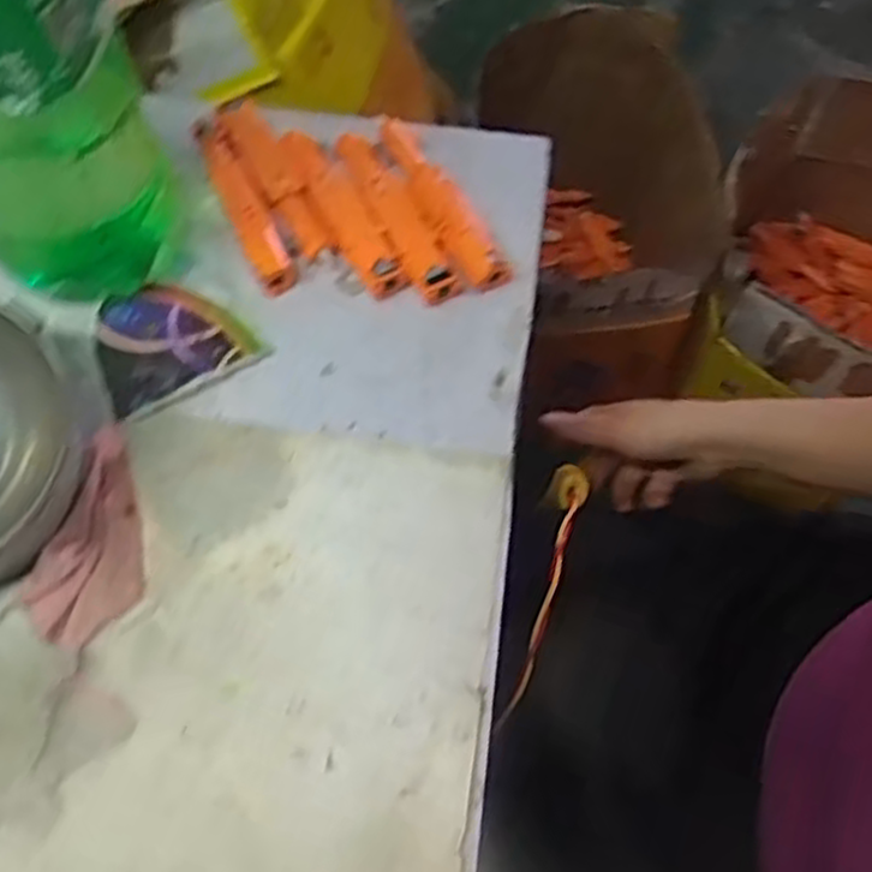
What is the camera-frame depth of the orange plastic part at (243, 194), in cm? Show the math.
Opposite edges: (205, 122), (285, 291)
Actual size across the view: about 10.5 cm
Size in the image = sqrt((285 - 205)^2 + (291 - 122)^2) = 187 px
Focal length: about 900 px
Depth = focal length * actual size / size in the image = 900 * 10.5 / 187 = 50.5 cm
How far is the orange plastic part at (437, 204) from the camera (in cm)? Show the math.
Opposite edges: (393, 119), (491, 288)
Actual size across the view: about 11.1 cm
Size in the image = sqrt((491 - 393)^2 + (288 - 119)^2) = 195 px
Depth = focal length * actual size / size in the image = 900 * 11.1 / 195 = 51.2 cm
